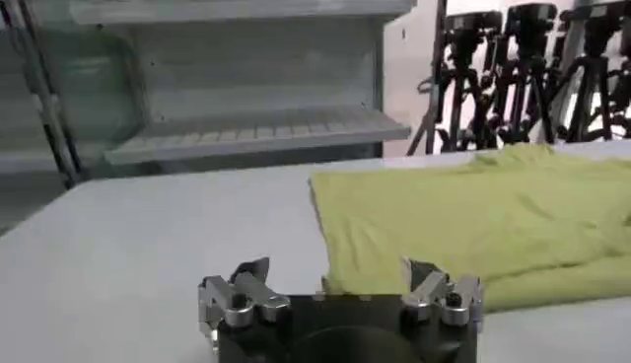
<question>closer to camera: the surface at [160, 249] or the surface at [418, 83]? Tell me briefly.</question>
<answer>Going with the surface at [160, 249].</answer>
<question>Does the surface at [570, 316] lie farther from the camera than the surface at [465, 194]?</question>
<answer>No.</answer>
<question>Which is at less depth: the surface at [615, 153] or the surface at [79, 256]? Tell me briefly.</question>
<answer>I'd say the surface at [79, 256].</answer>
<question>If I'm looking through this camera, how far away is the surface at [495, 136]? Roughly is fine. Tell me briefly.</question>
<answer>Maybe 121 cm.</answer>
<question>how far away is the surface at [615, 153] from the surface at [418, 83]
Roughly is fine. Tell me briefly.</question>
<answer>The distance is about 87 cm.</answer>
